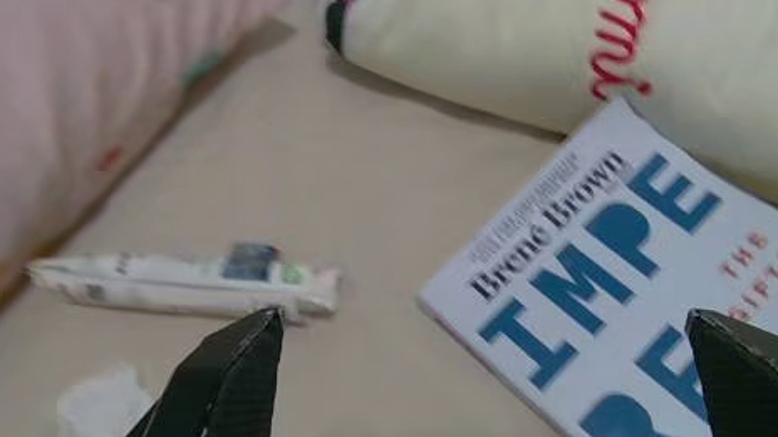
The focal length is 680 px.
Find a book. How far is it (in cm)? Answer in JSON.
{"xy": [572, 293], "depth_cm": 31.5}
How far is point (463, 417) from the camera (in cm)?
29.9
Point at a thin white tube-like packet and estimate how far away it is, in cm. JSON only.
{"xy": [233, 285], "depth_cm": 32.2}
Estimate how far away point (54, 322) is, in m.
0.33
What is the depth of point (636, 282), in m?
0.31
